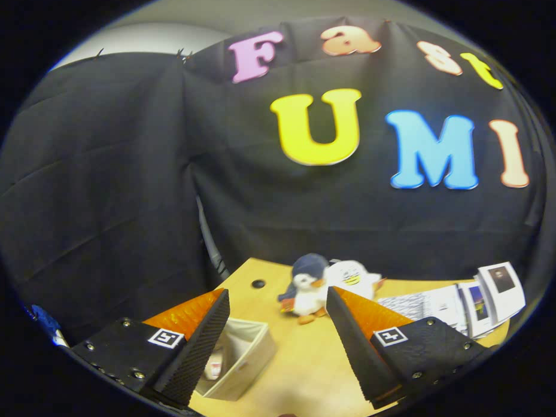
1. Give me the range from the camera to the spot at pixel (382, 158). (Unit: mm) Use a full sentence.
In this image, the depth of the spot at pixel (382, 158) is roughly 584 millimetres.
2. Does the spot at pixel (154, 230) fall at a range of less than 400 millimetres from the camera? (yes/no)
No.
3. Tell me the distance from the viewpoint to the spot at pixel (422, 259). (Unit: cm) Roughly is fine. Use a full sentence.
The spot at pixel (422, 259) sits 59 centimetres from the camera.
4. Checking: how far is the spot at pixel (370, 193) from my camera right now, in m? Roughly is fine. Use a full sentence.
The spot at pixel (370, 193) has a depth from the camera of 0.64 metres.
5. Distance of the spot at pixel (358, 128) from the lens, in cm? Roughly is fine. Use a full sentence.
The z-distance from the camera to the spot at pixel (358, 128) is 59 centimetres.
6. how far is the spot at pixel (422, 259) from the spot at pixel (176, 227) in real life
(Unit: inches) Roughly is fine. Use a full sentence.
The actual distance between the spot at pixel (176, 227) and the spot at pixel (422, 259) is close to 46 inches.
